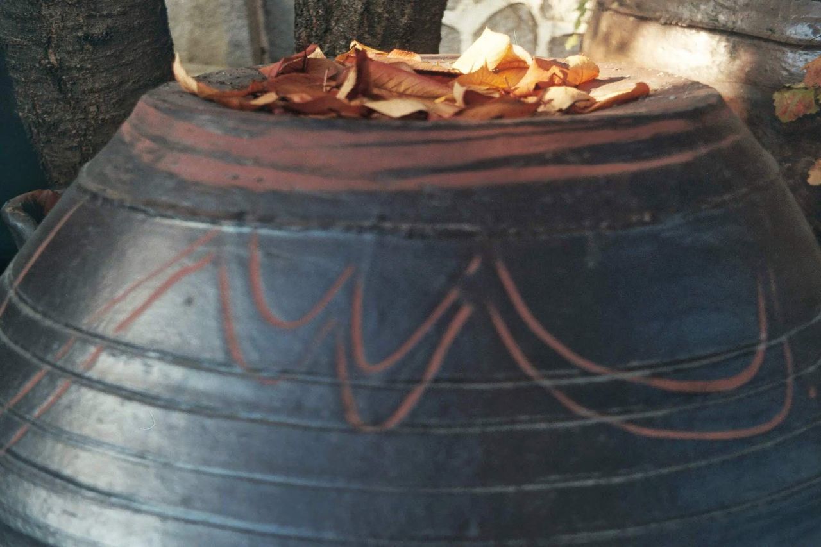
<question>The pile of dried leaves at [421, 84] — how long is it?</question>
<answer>12.4 in</answer>
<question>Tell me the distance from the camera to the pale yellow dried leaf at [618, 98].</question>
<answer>39.6 in</answer>
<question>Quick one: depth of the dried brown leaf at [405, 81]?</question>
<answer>40.1 in</answer>
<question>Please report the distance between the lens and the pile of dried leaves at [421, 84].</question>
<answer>40.1 in</answer>
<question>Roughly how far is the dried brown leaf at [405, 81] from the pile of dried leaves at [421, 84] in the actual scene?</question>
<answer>0.4 in</answer>
